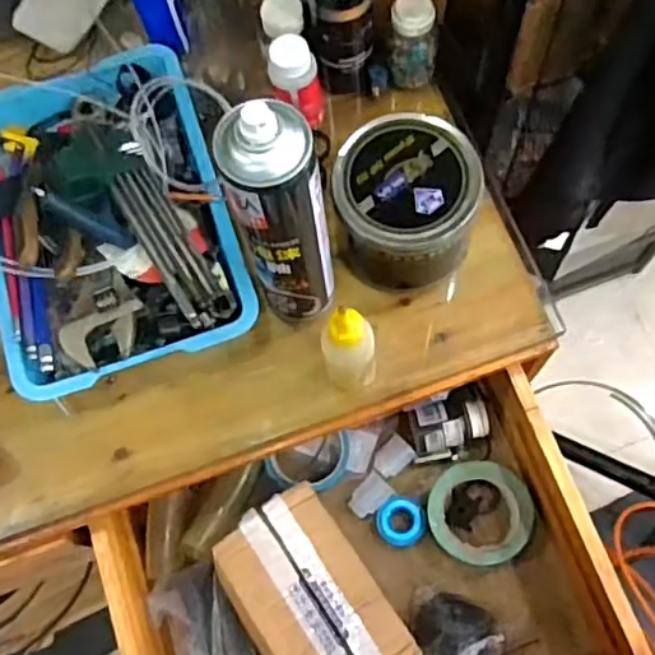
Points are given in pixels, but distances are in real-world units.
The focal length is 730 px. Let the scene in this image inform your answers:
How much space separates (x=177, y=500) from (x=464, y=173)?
1.437ft

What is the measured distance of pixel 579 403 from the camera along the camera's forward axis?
4.781 ft

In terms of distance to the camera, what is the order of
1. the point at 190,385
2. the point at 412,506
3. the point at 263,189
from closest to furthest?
the point at 263,189
the point at 190,385
the point at 412,506

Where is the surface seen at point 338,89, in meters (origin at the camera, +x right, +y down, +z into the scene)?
(0.013, -0.243, 0.773)

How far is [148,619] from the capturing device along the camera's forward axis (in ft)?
2.323

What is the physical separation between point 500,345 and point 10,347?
0.442 meters

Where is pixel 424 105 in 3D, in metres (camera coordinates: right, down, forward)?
(0.105, -0.234, 0.792)

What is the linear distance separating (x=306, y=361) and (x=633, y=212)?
86.7cm

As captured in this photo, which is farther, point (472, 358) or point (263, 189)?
point (472, 358)

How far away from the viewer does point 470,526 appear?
75.8cm

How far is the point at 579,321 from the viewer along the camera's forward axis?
150.1cm

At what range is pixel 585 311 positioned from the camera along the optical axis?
59.40 inches

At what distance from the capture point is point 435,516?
2.424 ft

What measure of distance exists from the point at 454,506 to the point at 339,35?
1.582ft

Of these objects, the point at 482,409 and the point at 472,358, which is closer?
the point at 472,358

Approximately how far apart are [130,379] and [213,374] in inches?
3.00

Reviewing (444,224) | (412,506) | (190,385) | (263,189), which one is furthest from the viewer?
(412,506)

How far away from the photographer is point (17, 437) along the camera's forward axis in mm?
674

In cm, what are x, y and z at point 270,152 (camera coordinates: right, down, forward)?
(-3.4, -10.8, 46.5)

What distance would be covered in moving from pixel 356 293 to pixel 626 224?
802mm

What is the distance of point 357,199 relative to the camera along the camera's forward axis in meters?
0.621

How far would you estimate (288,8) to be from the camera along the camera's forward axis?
2.342 feet

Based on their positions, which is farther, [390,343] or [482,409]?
[482,409]
